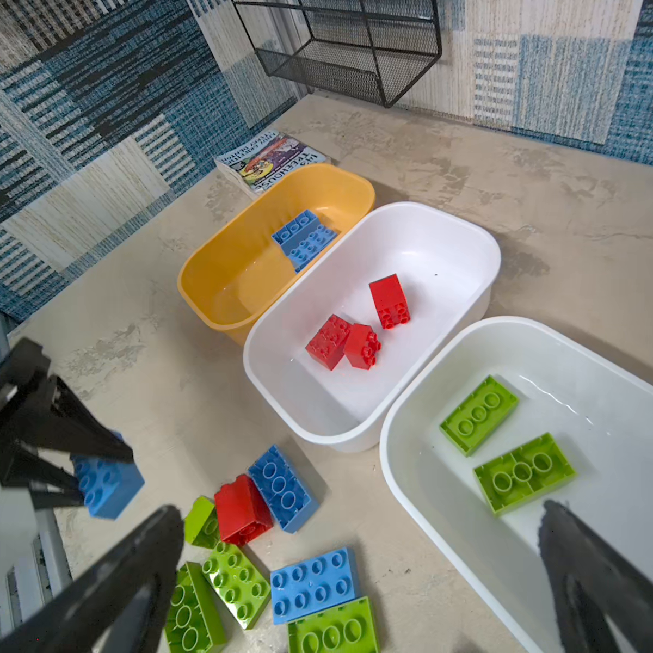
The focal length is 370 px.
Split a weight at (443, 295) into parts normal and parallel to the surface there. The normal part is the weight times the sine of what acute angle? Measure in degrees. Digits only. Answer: 88
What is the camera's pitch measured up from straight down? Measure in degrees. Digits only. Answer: 41
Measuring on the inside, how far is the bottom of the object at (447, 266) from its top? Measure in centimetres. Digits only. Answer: 6
